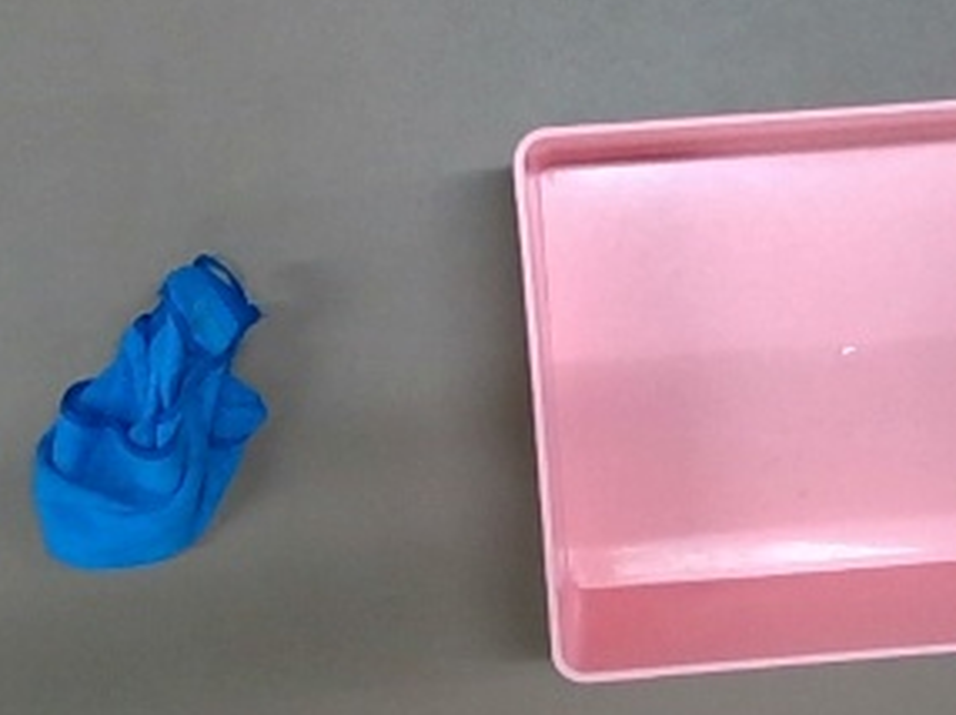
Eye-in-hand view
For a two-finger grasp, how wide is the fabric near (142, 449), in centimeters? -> 8.4 centimeters
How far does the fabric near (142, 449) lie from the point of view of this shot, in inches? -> 24.5 inches
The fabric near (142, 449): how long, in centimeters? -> 16.0 centimeters
